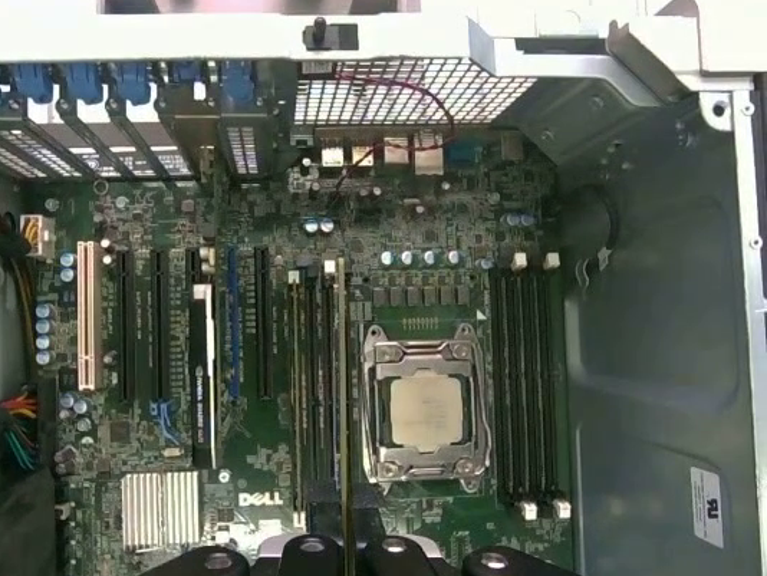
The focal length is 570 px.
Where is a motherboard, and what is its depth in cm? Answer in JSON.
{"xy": [216, 310], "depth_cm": 27.3}
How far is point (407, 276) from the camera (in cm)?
34.8
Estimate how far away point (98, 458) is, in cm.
33.4
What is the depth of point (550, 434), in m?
0.346
